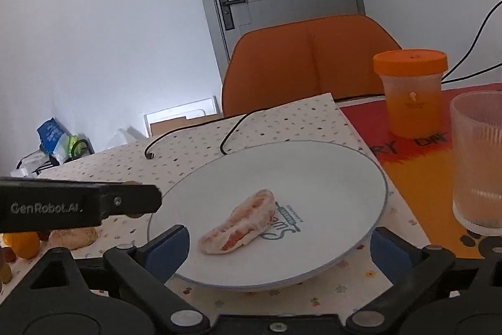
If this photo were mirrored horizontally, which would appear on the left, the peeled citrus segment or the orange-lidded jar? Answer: the orange-lidded jar
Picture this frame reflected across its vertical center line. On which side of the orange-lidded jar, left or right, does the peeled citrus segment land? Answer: right
